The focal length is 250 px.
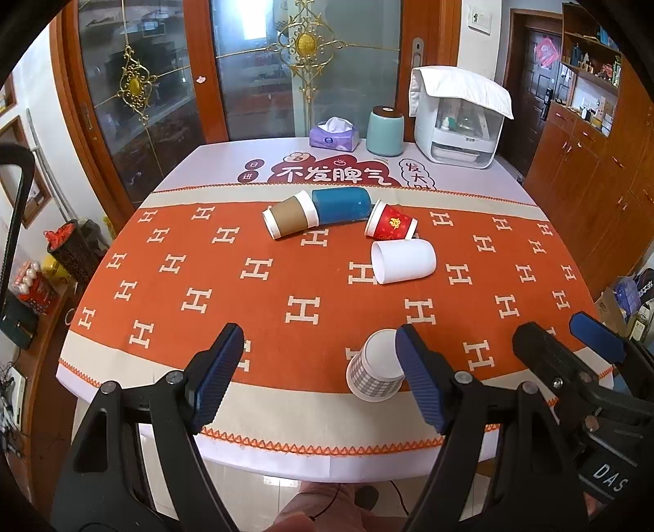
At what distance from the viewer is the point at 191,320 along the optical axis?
359mm

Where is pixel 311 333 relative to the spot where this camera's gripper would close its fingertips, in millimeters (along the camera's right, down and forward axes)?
(-14, 72, 217)

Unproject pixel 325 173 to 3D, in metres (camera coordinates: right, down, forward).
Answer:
(0.011, -0.225, 0.641)

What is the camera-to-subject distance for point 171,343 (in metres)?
0.33

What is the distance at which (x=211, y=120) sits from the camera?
775mm

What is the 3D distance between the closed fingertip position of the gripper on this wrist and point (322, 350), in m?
0.22

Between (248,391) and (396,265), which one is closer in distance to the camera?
(248,391)

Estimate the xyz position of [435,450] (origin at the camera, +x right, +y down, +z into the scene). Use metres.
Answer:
(0.145, 0.243, 0.224)

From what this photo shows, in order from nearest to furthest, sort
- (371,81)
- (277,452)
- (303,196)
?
1. (277,452)
2. (303,196)
3. (371,81)

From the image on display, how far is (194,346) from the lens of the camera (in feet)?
1.08

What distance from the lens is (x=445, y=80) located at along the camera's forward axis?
0.50 metres

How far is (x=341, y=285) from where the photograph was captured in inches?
15.85

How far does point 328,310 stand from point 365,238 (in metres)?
0.17

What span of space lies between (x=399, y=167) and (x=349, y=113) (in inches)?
13.07

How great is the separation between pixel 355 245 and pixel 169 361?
0.38 metres

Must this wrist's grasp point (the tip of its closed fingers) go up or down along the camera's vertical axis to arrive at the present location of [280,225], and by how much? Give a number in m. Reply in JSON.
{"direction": "up", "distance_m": 0.093}

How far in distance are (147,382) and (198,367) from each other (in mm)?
328

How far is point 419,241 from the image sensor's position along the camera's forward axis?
1.270 ft

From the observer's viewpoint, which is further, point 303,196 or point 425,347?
point 303,196

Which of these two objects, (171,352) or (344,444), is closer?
(344,444)

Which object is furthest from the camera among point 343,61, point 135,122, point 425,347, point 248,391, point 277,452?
point 135,122

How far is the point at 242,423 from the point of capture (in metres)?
0.26

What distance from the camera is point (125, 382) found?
10.77 inches

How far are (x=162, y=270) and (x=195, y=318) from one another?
0.15 m

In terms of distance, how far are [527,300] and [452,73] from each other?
2.032 ft

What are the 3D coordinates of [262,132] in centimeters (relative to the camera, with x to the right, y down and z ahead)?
(-22.6, -48.2, 86.0)

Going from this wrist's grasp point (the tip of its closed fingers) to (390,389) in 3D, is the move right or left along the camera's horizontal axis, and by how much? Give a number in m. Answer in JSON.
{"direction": "right", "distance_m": 0.080}
